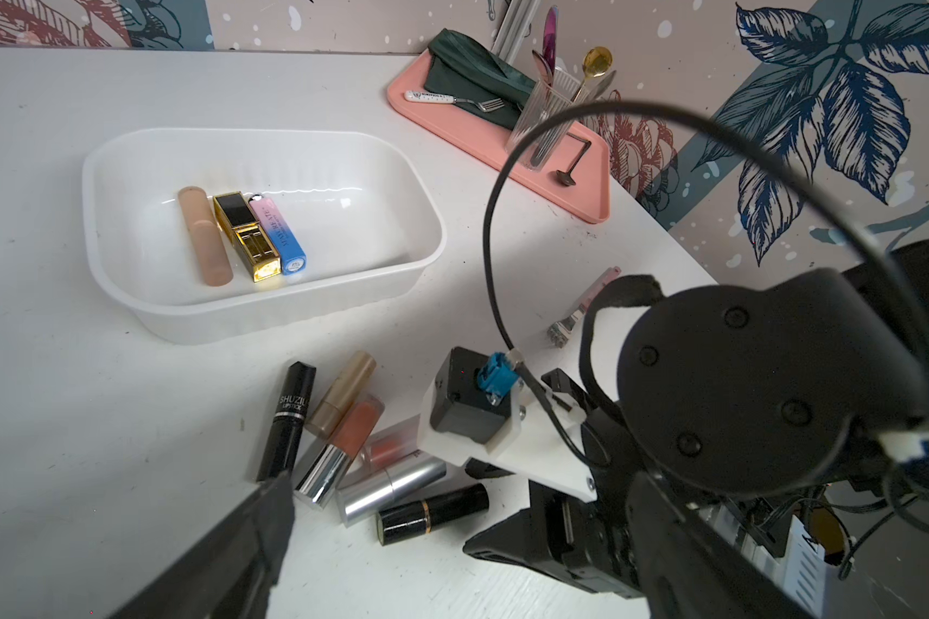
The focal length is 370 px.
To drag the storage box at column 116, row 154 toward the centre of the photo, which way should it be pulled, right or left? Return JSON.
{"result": "right"}
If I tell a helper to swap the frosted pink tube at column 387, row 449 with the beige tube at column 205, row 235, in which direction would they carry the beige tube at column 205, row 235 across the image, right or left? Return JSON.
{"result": "right"}
